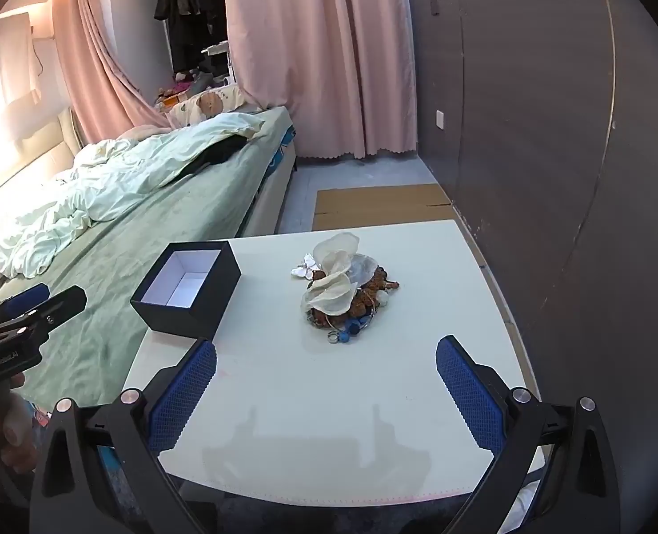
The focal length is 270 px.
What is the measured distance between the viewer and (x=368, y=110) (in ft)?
4.777

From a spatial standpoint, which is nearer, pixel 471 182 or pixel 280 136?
pixel 471 182

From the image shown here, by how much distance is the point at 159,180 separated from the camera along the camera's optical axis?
705 millimetres

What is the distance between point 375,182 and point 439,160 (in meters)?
0.393

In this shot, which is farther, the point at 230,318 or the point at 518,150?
the point at 518,150

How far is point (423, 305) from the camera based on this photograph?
30.1 centimetres

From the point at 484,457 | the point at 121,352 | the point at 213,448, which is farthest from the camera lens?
the point at 121,352

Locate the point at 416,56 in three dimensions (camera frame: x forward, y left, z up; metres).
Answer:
(1.254, -0.547, 1.302)

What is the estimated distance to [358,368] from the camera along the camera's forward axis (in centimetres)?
25.8

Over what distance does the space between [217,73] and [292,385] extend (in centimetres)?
299.1

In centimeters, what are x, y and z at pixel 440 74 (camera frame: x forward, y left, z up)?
(101.8, -55.7, 94.8)

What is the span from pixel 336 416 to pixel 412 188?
1.377 m

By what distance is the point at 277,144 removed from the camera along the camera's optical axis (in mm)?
1159

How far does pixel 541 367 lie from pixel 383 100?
1.587 m

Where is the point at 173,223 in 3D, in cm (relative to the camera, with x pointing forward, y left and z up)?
(53.7, 35.0, 9.7)

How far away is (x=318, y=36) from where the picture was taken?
1134mm

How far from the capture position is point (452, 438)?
18.8 centimetres

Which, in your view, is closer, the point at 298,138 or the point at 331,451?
the point at 331,451

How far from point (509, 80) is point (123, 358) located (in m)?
1.100

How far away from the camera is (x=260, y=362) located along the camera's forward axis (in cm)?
27.3

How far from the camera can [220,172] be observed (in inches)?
28.76

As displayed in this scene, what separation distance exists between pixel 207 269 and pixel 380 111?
1546 mm

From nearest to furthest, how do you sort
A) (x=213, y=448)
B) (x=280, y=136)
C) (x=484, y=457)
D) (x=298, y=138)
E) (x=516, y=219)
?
1. (x=484, y=457)
2. (x=213, y=448)
3. (x=516, y=219)
4. (x=280, y=136)
5. (x=298, y=138)
